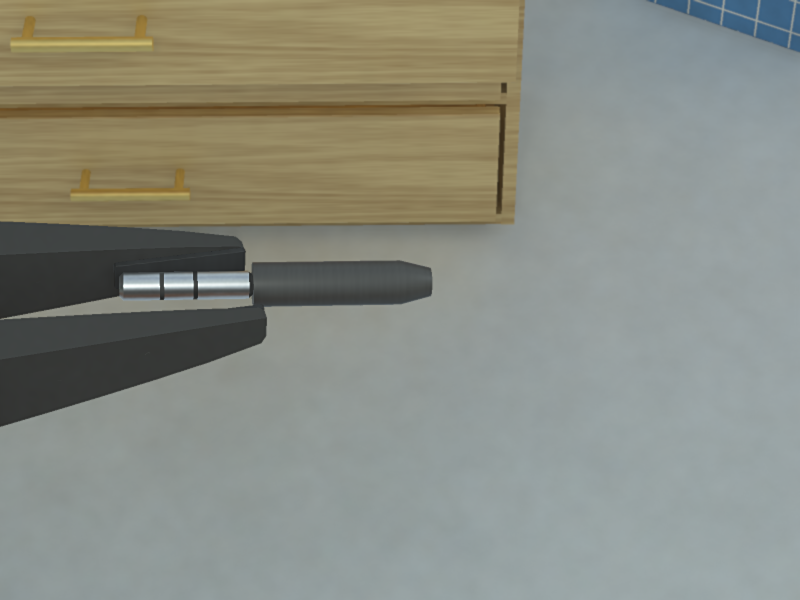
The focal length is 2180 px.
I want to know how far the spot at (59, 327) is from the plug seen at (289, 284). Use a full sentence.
As the crow flies, the spot at (59, 327) to the plug seen at (289, 284) is 5.4 cm.
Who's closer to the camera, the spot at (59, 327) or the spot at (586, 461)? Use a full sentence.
Of the spot at (59, 327) and the spot at (586, 461), the one in front from the camera's view is the spot at (59, 327).
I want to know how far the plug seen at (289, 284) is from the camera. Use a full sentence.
Relative to the camera, the plug seen at (289, 284) sits at a depth of 49.0 cm.
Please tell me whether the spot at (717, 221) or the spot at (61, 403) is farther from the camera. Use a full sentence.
Of the spot at (717, 221) and the spot at (61, 403), the one sitting further away is the spot at (717, 221).
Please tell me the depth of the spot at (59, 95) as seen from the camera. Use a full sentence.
The spot at (59, 95) lies at roughly 182.8 cm from the camera.
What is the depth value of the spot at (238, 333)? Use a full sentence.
The range from the camera to the spot at (238, 333) is 48.0 cm.
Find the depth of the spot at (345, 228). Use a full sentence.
The spot at (345, 228) lies at roughly 194.5 cm from the camera.
